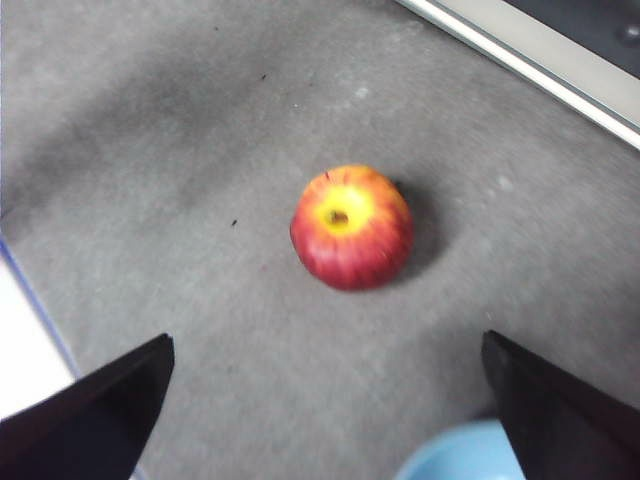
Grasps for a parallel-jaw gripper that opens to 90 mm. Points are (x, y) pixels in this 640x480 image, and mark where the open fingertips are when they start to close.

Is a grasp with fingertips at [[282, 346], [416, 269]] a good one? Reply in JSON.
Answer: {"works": false, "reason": "slips"}

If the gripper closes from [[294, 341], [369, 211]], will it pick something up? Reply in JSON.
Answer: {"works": false, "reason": "finger_hits_object"}

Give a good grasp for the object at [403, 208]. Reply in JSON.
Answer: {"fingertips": [[291, 273], [419, 197]]}

